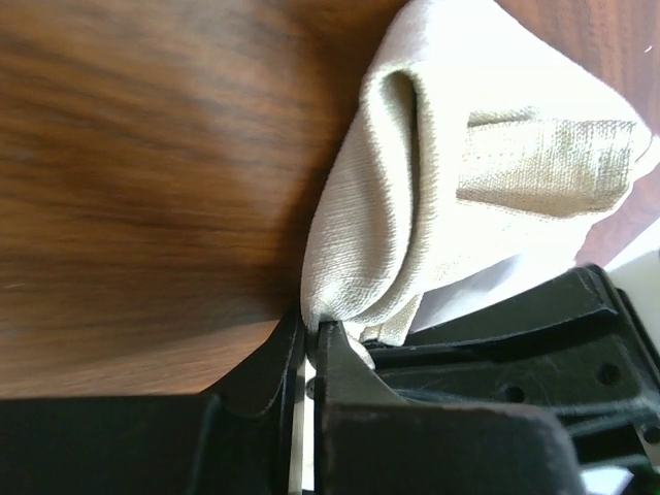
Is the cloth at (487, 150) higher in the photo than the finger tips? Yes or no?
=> Yes.
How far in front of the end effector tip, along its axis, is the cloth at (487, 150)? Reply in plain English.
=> Moving straight along its axis, the tool tip reaches the level of the cloth at (487, 150) after 2.1 centimetres.
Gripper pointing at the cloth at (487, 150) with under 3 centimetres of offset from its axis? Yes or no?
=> No
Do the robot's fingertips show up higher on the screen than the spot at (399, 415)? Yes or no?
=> Yes.
